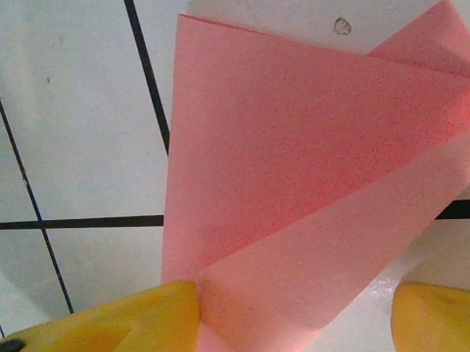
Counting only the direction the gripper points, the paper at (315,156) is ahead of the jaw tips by 1.0 centimeters.
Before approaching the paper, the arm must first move 0.4 centimeters right and 3.3 centimeters up.
